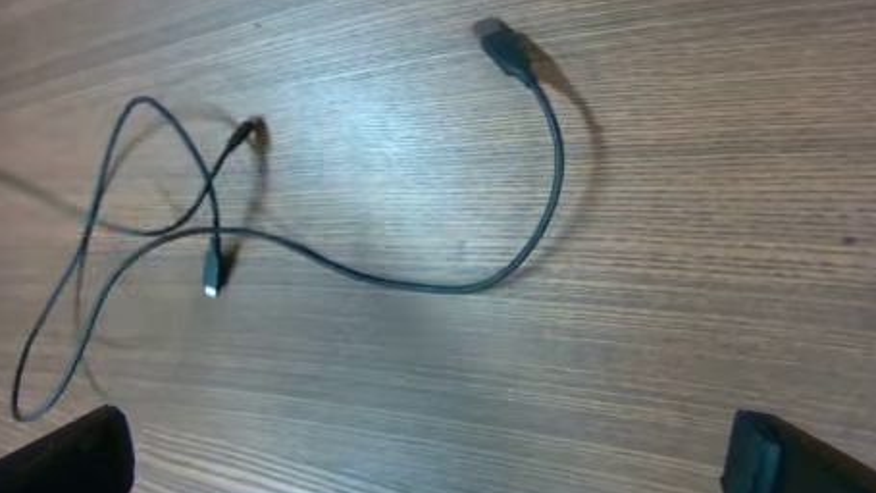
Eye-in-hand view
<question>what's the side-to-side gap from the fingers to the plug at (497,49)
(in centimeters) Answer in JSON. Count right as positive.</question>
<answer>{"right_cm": 2.7}</answer>
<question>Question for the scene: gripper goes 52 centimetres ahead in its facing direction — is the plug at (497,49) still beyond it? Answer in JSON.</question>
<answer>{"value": false}</answer>
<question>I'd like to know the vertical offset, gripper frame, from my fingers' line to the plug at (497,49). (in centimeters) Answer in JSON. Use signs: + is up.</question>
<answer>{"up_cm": 1.6}</answer>
